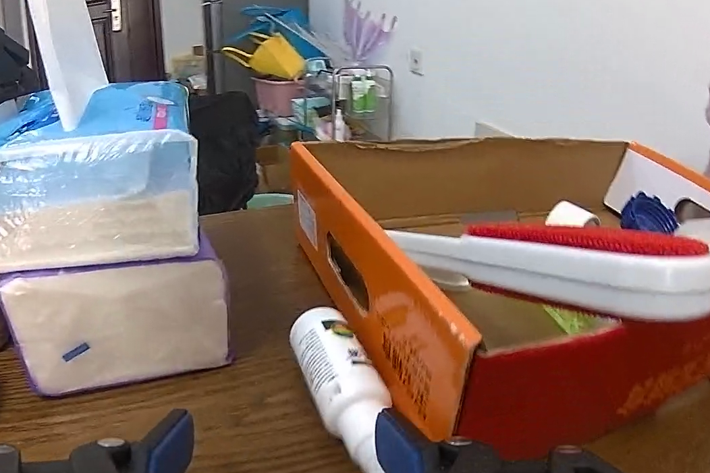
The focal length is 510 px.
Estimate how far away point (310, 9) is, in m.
2.539
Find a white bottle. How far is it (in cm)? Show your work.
Pixel: (349, 394)
Endpoints: (323, 422), (384, 385)
Apparent size = √((384 - 323)² + (422 - 385)²) = 71 px
Real size ≈ 2.7 cm
Depth = focal length × real size / apparent size = 510 × 2.7 / 71 = 19.4 cm
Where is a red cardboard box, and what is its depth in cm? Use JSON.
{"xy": [503, 379], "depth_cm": 14.5}
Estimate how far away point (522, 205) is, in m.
0.392
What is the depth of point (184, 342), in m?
0.232
